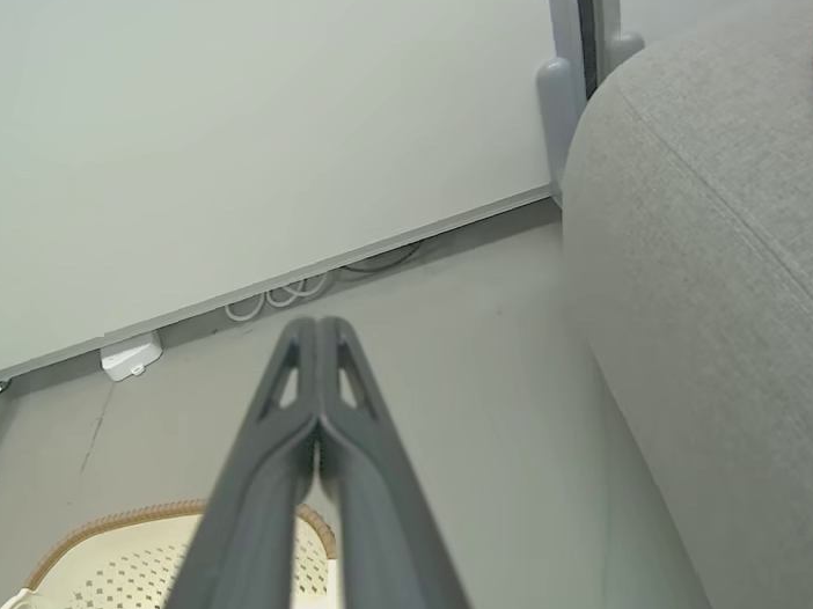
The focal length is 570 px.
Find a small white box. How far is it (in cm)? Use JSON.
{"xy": [133, 353], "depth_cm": 90.1}
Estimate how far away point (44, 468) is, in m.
0.82
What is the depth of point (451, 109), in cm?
67.1
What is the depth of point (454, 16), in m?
0.60
